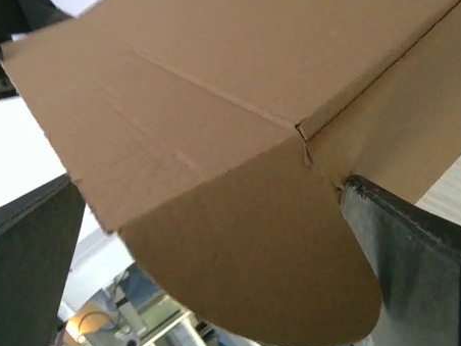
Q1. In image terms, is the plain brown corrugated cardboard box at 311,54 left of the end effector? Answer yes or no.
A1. No

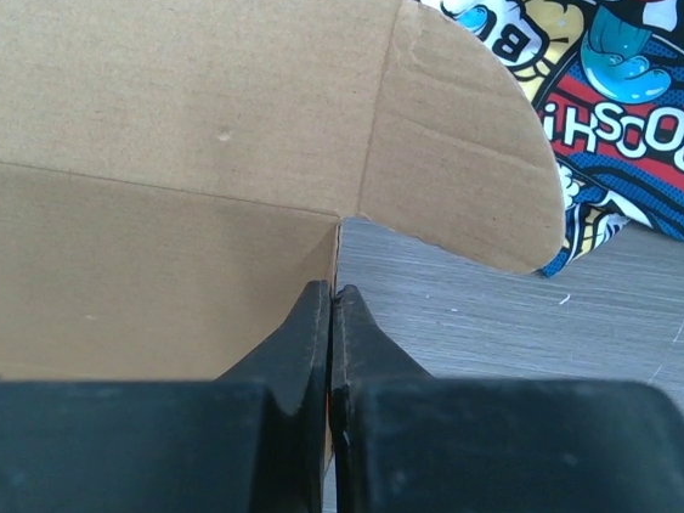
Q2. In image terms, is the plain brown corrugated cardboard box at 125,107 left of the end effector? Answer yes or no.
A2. Yes

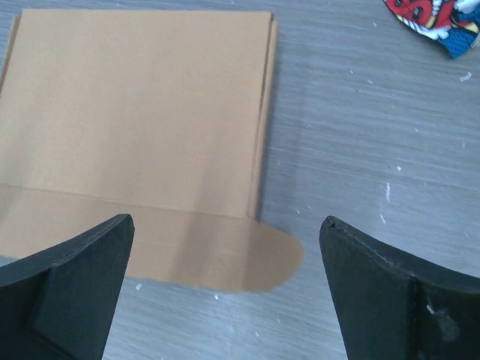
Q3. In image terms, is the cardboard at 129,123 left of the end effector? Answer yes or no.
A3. Yes

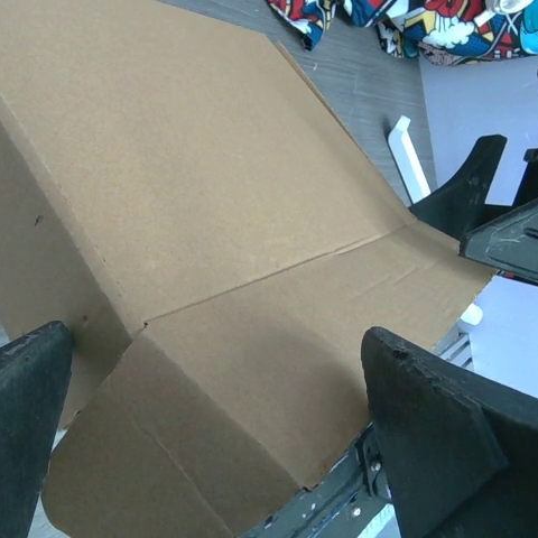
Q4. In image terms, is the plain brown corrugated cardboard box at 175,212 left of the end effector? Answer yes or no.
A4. Yes

